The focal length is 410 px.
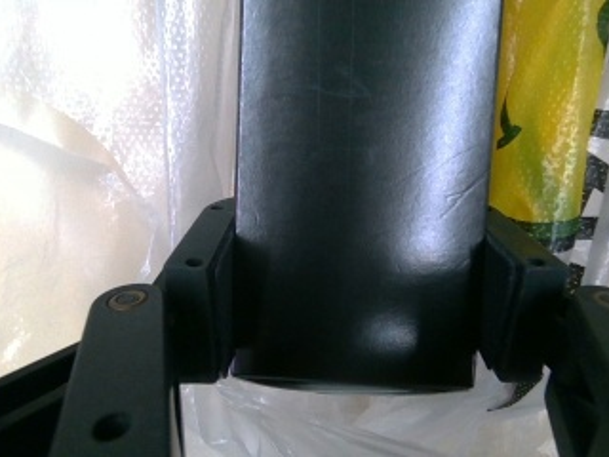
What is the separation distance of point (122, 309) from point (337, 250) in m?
0.042

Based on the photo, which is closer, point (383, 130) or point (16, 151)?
point (383, 130)

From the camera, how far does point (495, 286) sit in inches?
3.21

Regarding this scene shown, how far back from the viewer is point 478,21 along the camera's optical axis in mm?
79

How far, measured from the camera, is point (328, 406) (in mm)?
141

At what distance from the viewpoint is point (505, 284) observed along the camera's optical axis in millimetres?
78

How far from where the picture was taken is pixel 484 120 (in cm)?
8.2

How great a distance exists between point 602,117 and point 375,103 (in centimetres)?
4.8

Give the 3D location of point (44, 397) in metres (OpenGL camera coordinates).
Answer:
(-0.042, -0.027, -0.068)

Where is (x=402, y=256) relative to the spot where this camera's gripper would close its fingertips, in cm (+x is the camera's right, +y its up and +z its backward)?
(0.6, 0.2, 2.8)

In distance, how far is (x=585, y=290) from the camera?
0.072m

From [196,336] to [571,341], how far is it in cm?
6.8

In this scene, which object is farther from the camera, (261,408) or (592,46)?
(261,408)

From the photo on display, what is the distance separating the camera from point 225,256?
0.085 metres

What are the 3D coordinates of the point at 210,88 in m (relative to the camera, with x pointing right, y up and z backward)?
(-0.030, 0.045, -0.134)

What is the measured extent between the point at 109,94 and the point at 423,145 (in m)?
0.108

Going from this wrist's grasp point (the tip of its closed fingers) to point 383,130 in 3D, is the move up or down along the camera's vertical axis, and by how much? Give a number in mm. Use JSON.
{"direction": "up", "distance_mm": 27}

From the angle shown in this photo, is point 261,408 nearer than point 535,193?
No

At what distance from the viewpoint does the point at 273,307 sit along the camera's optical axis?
8.9 cm

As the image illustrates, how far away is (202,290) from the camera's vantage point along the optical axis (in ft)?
0.253

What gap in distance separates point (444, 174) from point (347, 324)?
37mm

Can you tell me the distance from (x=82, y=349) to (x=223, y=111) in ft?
0.302

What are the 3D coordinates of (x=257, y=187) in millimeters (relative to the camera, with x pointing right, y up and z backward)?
(-10, 9, -88)

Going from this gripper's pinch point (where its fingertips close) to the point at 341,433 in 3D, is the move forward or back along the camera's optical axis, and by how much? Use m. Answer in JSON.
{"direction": "forward", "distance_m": 0.029}

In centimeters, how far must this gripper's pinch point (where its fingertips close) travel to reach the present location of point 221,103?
6.6
